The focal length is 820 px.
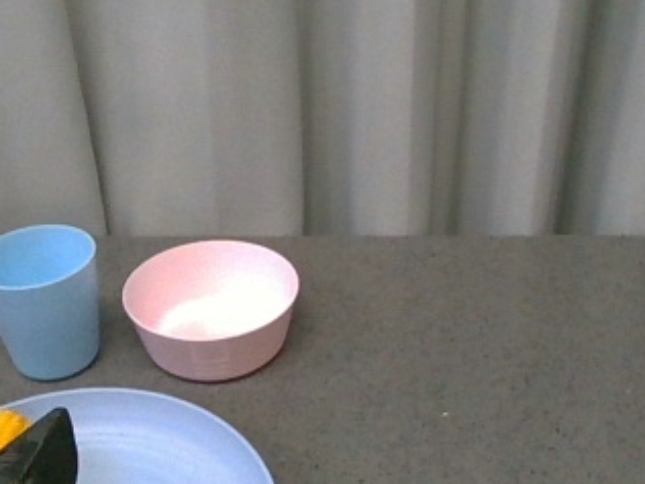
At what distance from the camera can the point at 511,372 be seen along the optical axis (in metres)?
0.544

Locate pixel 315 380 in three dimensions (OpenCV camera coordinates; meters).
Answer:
(-0.005, 0.092, 0.541)

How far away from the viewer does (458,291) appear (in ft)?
2.084

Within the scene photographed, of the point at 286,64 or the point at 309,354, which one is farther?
the point at 286,64

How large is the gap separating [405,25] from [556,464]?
1.110 ft

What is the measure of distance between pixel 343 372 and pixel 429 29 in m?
0.275

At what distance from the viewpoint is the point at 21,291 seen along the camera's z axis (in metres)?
0.496

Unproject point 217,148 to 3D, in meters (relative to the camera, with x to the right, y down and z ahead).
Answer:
(-0.085, -0.076, 0.662)

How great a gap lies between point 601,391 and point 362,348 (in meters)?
0.162

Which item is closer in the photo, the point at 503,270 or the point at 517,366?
the point at 517,366

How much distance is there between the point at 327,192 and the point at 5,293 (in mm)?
305

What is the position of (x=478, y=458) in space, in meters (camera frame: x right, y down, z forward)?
(0.092, 0.127, 0.477)

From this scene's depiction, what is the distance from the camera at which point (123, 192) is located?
2.305ft

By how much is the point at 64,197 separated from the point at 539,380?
16.24 inches

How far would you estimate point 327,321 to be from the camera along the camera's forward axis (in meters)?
0.600

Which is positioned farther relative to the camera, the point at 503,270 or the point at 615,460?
the point at 503,270

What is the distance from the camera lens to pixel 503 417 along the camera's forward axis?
506 millimetres

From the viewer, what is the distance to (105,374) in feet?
1.809

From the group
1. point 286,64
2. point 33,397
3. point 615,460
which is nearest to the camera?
point 615,460

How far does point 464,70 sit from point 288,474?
37.4 centimetres

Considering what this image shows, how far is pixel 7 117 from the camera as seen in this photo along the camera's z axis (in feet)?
2.099

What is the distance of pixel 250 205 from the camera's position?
0.695m

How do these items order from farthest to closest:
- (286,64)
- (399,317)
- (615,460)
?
(286,64) > (399,317) > (615,460)
